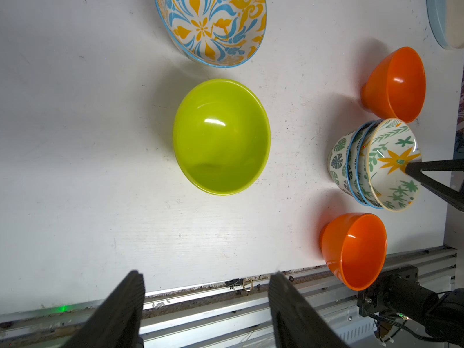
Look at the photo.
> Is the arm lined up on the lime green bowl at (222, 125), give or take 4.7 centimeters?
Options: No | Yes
Yes
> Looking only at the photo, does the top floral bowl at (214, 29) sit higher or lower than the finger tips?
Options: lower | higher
higher
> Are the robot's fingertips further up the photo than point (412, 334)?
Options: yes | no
yes
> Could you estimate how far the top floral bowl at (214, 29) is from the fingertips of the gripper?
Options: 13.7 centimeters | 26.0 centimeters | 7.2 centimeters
26.0 centimeters
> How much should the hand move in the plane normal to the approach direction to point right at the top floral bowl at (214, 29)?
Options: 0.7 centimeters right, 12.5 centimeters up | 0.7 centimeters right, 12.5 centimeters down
0.7 centimeters right, 12.5 centimeters up
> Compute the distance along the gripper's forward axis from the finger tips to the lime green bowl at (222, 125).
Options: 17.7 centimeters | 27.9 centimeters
17.7 centimeters
